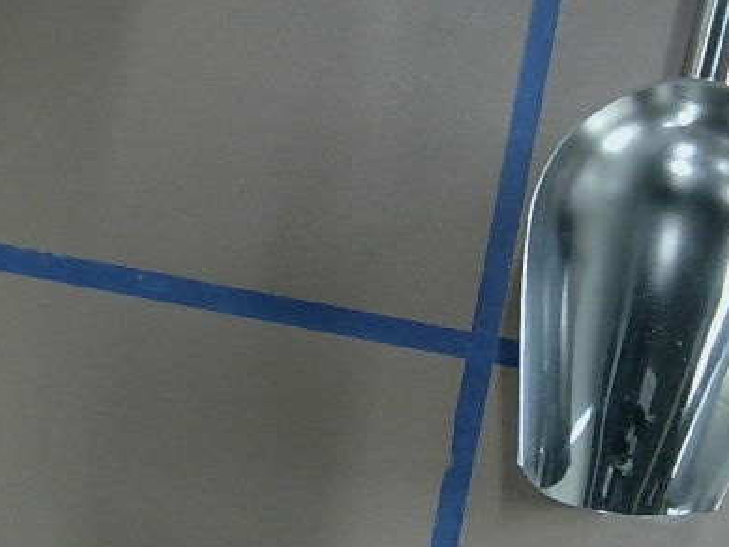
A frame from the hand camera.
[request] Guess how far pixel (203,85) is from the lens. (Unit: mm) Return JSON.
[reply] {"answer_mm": 325}
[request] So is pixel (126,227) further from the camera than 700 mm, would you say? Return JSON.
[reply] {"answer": false}
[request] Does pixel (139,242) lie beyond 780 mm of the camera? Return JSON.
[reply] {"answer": false}
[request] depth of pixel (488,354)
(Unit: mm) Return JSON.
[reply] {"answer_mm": 311}
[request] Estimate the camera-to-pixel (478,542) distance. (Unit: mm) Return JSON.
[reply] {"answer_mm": 305}
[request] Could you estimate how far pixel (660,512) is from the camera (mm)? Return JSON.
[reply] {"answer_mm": 279}
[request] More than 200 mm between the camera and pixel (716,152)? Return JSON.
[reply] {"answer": true}
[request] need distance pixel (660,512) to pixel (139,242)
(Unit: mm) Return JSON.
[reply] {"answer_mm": 205}
